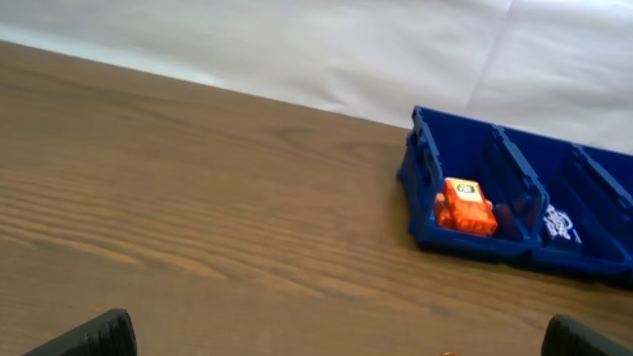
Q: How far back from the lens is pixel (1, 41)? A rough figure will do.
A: 61 cm
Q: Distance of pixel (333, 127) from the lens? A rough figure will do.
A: 59 cm
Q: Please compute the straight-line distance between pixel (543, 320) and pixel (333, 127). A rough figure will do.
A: 35 cm
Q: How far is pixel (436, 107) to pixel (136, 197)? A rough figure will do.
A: 43 cm
